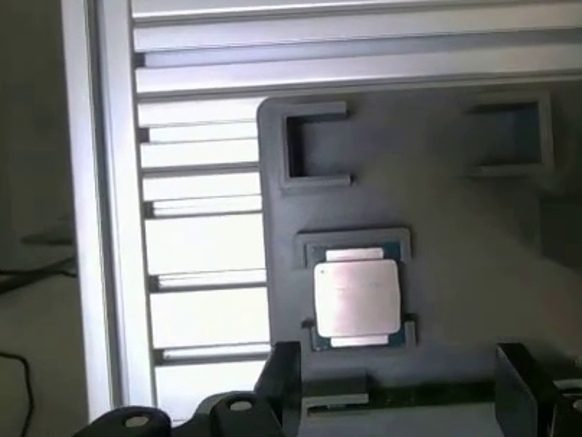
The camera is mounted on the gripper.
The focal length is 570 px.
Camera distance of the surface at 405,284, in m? ~0.290 m.
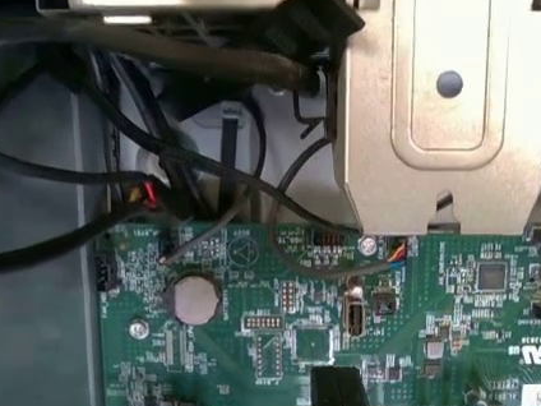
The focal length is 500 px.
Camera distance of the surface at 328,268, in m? ~0.206 m.
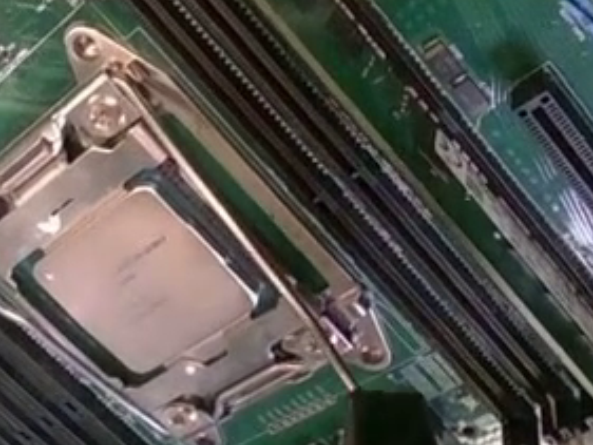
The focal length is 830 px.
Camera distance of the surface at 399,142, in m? ~0.138 m.
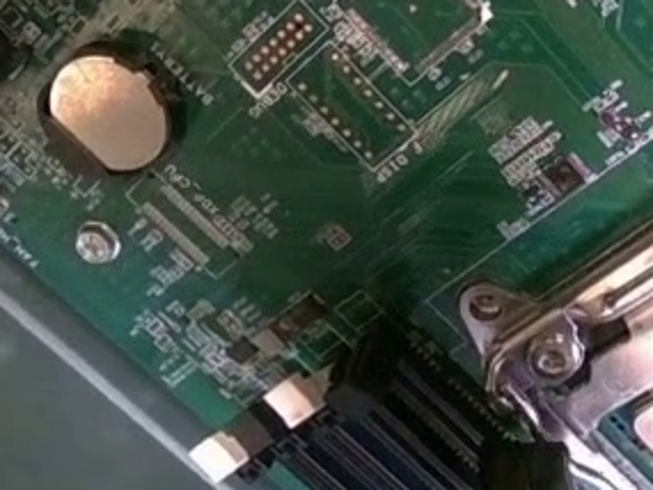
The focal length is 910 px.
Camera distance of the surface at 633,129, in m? ~0.134 m.
